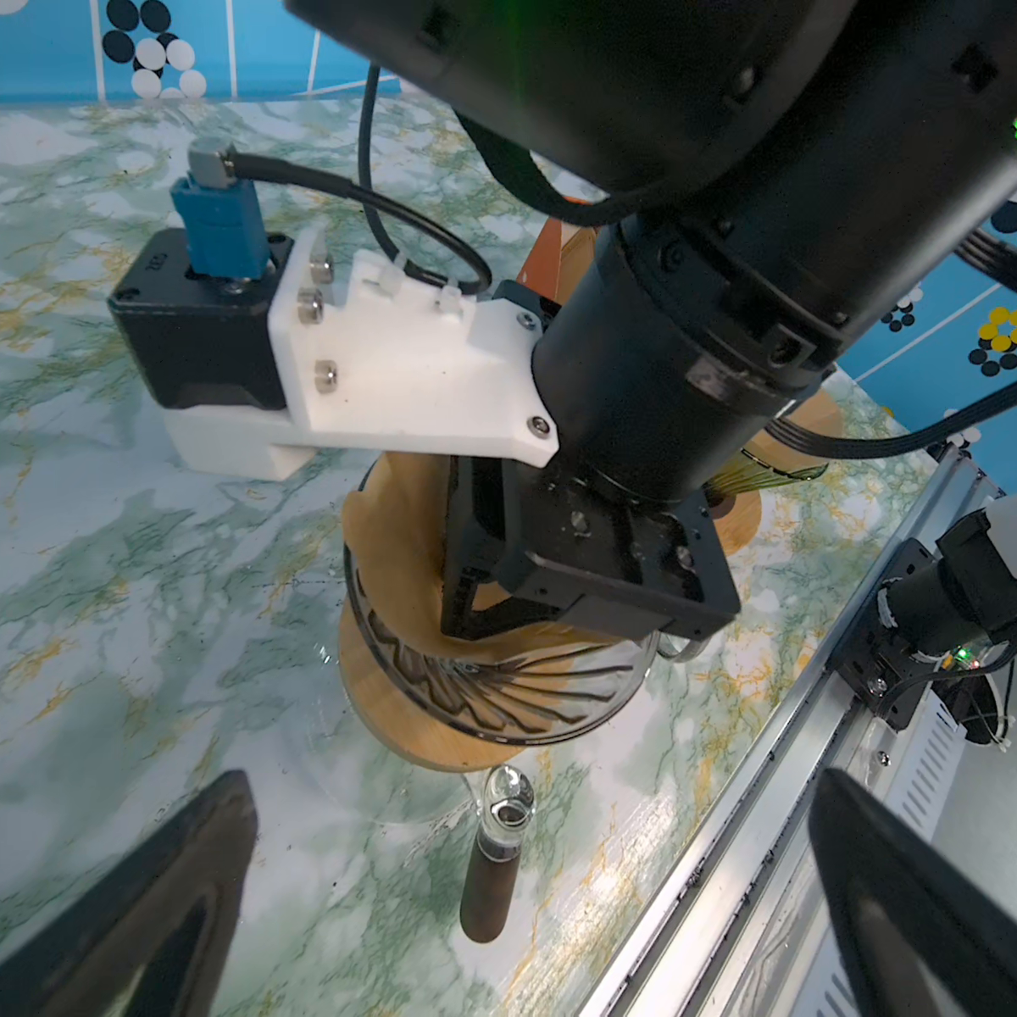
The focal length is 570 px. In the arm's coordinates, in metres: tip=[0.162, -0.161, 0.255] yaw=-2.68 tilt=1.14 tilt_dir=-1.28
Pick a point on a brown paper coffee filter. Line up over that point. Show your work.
Brown paper coffee filter: pixel (389, 528)
Going straight down, the gripper lands at: (349, 889)
Error right in the image ≈ -0.024 m (measured parallel to the ground, though from here the point appears right of the landing spot)
Error up in the image ≈ 0.076 m
Image right, in the arm's axes = (cos(yaw), sin(yaw)) = (cos(-2.68), sin(-2.68)) = (-0.895, -0.445)
Image up, in the arm's axes = (-sin(yaw), cos(yaw)) = (0.445, -0.895)
Move = error right × image right + error up × image up = -0.024 × (-0.895, -0.445) + 0.076 × (0.445, -0.895) = (0.055, -0.057) m
Target = tip + move = (0.162, -0.161) + (0.055, -0.057) = (0.217, -0.218) m
Distance to move = √(0.055² + (-0.057)²) = 0.079 m
Already lined up (within 0.02 m)? 0.079 ≥ 0.02, so no
